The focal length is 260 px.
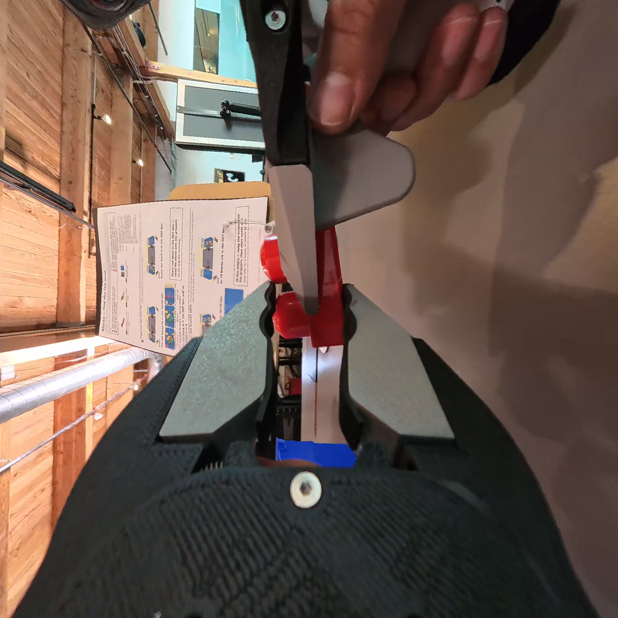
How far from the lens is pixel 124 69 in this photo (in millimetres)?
4697

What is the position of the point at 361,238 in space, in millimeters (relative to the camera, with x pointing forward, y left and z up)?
(343, -69, 93)

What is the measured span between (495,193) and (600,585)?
18.5 cm

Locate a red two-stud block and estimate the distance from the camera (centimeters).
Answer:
(329, 301), 12.7 centimeters

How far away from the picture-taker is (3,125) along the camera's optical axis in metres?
2.385

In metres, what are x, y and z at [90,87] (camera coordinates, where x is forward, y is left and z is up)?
(3.634, 3.057, 3.106)

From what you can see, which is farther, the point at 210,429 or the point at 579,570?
the point at 579,570

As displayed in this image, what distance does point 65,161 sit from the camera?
350.9cm

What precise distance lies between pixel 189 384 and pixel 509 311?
6.34 inches

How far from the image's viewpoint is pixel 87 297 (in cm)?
412.8

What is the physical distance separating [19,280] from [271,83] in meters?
4.303

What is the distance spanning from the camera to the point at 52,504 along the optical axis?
344.8cm

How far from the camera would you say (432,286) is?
20.5cm

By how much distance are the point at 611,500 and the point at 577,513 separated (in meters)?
0.017

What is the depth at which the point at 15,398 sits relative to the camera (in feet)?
6.600

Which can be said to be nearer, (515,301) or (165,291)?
(515,301)

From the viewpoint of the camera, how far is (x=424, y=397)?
0.072m

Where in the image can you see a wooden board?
[173,267]

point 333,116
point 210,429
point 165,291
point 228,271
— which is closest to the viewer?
point 210,429
